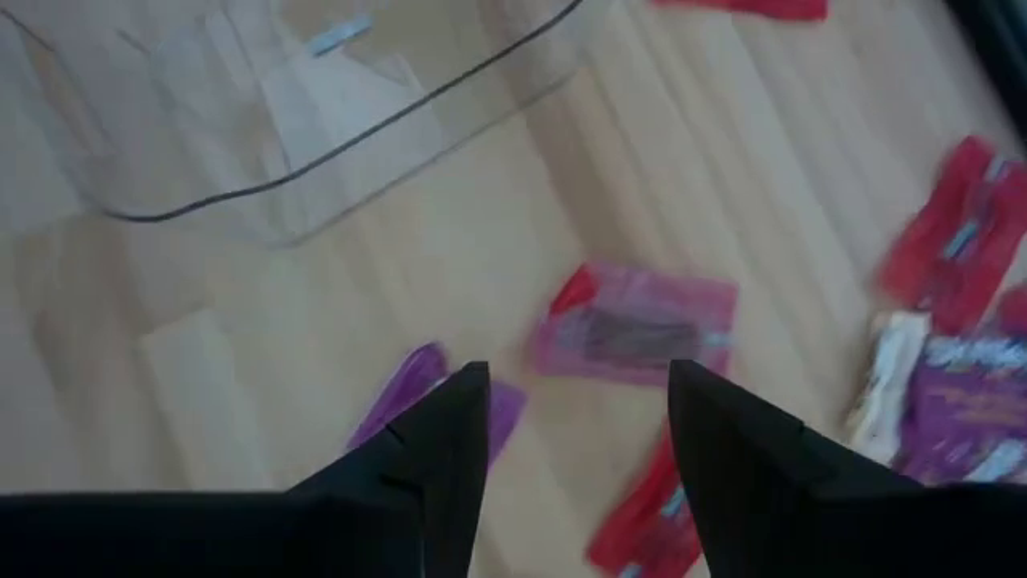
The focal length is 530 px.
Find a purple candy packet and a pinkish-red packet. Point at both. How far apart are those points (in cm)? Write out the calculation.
Purple candy packet: pixel (422, 371), depth ≈ 28.5 cm
Pinkish-red packet: pixel (633, 318), depth ≈ 29.2 cm
Offset across the image ≈ 11.9 cm
Depth offset = 29.2 − 28.5 = 0.7 cm
Distance = √(offset across the image² + depth offset²) = √(11.9² + 0.7²) = 11.9 cm
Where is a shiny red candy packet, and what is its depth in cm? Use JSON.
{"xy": [644, 545], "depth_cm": 27.7}
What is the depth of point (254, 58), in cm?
30.4
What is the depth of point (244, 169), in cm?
29.7
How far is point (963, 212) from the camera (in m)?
0.30
